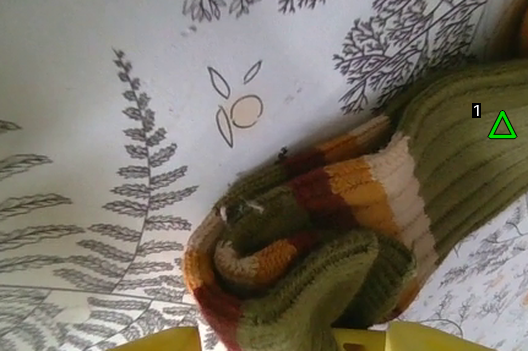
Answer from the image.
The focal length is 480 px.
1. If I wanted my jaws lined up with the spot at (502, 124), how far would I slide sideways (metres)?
right 0.054 metres
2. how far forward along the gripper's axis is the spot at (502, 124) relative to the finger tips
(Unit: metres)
around 0.047 metres
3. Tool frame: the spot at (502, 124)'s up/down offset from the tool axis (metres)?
up 0.030 metres
